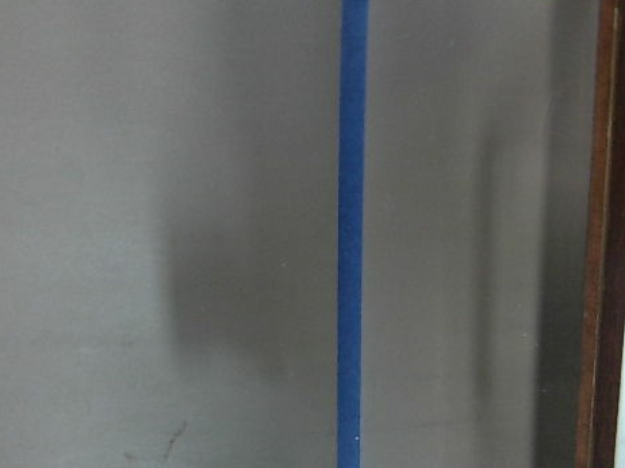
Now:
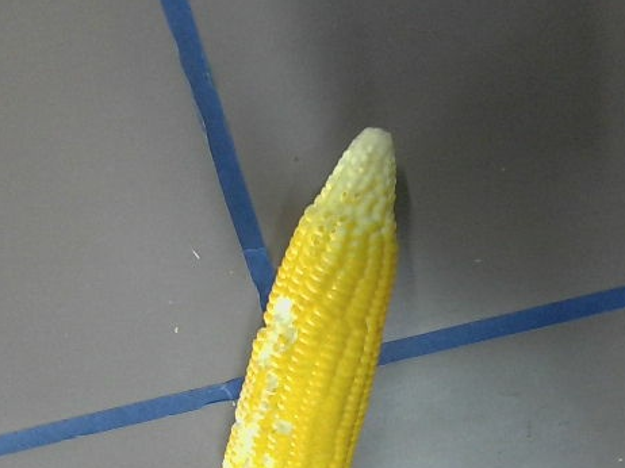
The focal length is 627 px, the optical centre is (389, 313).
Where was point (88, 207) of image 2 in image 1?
out of view
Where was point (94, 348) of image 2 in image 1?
out of view
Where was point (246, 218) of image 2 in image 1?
out of view
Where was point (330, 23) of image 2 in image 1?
out of view
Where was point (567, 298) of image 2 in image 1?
out of view
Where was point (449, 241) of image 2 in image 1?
out of view
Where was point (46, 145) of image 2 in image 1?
out of view
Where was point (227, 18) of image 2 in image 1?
out of view
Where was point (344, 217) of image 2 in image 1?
out of view
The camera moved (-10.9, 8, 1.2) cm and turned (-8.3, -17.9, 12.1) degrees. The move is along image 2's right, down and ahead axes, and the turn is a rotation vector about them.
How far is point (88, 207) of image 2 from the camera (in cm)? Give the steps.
In image 1: out of view, so can't triangulate
Depth ≈ 25.8 cm
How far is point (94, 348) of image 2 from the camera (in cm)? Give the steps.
In image 1: out of view, so can't triangulate
Depth ≈ 27.6 cm
